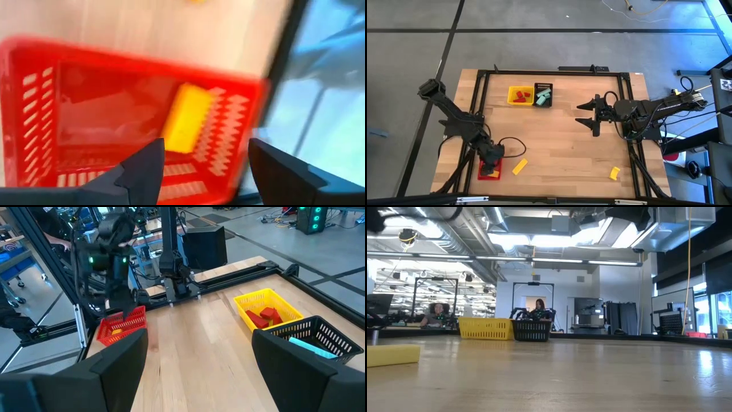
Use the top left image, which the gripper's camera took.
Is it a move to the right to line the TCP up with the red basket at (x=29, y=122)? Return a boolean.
false
